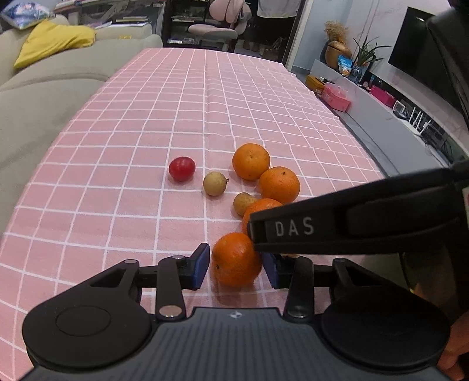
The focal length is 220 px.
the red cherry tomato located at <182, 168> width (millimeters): 31
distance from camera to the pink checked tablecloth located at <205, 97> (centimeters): 42.2
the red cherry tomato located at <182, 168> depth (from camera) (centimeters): 23.7
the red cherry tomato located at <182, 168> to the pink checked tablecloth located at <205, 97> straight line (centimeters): 25.4
